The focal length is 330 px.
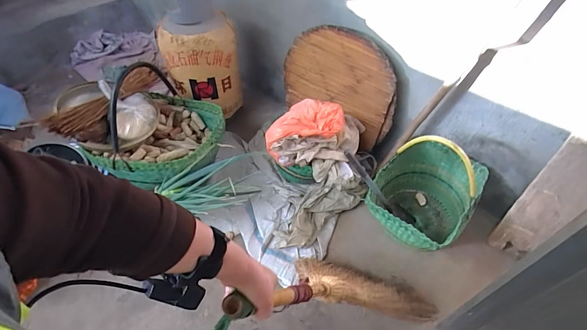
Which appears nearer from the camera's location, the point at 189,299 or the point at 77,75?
the point at 189,299

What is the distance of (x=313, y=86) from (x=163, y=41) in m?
0.70

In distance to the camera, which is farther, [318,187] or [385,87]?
[318,187]

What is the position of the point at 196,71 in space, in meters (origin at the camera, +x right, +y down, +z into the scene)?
(-0.426, -0.410, 1.447)

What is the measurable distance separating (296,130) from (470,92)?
0.61m

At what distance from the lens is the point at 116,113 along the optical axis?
1219mm

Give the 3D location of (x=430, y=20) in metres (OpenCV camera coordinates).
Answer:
(0.526, -0.554, 1.264)

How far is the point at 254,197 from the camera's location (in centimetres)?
140.1

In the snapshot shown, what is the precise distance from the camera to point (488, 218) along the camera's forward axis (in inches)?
56.97

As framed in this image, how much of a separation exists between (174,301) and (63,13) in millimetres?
2586

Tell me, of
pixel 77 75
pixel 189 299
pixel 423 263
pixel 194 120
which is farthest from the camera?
pixel 77 75

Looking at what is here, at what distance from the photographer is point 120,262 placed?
0.32 meters

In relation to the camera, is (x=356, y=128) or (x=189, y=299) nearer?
(x=189, y=299)

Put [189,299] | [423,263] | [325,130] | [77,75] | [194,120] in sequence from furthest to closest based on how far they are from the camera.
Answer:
[77,75] > [194,120] > [423,263] > [325,130] > [189,299]

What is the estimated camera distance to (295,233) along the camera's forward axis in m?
1.23

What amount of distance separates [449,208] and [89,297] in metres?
1.42

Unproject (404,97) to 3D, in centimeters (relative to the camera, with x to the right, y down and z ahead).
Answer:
(43.7, -26.5, 130.5)

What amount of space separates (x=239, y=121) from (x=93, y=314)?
1.16 meters

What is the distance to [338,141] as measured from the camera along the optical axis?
128.7cm

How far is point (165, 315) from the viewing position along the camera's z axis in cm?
112.5

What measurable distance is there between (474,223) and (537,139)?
531mm

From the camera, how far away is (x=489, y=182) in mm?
1281

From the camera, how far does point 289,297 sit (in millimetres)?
602
